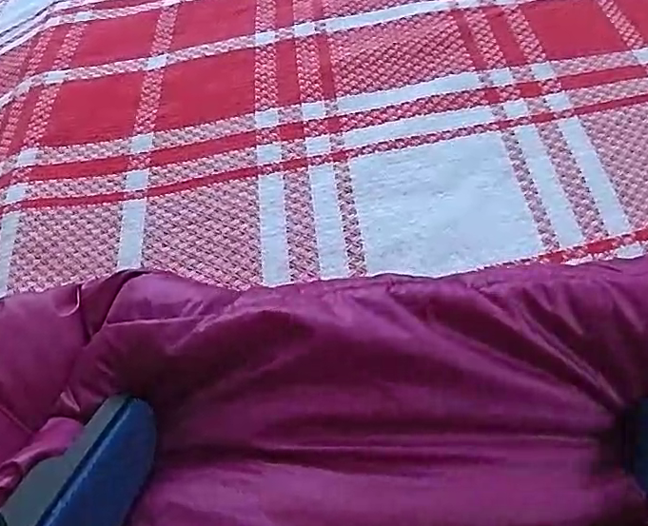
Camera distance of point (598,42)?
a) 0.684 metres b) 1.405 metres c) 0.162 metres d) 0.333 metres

c

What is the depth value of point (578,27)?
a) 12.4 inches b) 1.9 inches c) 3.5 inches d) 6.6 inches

d

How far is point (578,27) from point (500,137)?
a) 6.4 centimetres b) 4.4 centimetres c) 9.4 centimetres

a

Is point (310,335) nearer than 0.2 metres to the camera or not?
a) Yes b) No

a

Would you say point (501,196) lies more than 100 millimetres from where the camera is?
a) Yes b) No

a

